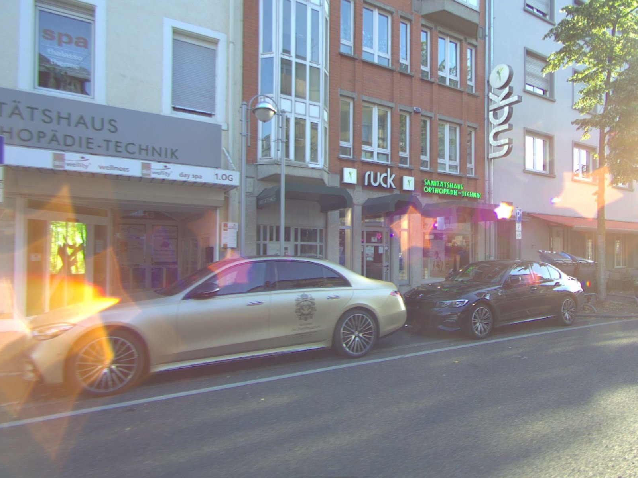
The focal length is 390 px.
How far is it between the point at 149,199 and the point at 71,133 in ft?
6.48

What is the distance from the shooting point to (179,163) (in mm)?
7925

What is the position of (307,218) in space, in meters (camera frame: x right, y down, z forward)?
(-0.31, -0.53, 10.63)

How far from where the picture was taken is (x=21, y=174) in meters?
7.43

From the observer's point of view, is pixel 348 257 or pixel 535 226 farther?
pixel 535 226

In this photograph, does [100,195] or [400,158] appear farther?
[400,158]

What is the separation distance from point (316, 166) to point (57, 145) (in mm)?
5428

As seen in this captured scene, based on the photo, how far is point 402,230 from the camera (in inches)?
491

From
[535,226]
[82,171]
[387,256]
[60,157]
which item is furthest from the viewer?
[535,226]

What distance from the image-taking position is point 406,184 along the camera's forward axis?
1191 cm

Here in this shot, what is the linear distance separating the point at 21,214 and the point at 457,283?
8398mm

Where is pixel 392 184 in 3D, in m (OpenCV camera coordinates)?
(2.20, -1.58, 11.67)

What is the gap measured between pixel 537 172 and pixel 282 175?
11.2 meters

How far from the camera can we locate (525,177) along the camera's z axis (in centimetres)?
1503

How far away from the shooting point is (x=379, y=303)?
19.5ft

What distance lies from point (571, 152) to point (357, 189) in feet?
39.2

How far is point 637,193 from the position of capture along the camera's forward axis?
19382 mm

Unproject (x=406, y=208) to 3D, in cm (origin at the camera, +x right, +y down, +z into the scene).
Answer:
(248, -83, 1089)

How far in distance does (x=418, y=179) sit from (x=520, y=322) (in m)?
5.51

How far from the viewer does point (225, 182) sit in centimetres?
864

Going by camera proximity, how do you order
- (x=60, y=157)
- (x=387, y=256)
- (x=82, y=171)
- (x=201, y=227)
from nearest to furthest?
(x=60, y=157) < (x=82, y=171) < (x=201, y=227) < (x=387, y=256)

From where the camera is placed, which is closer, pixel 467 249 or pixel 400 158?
pixel 400 158

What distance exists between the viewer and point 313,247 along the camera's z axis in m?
11.5
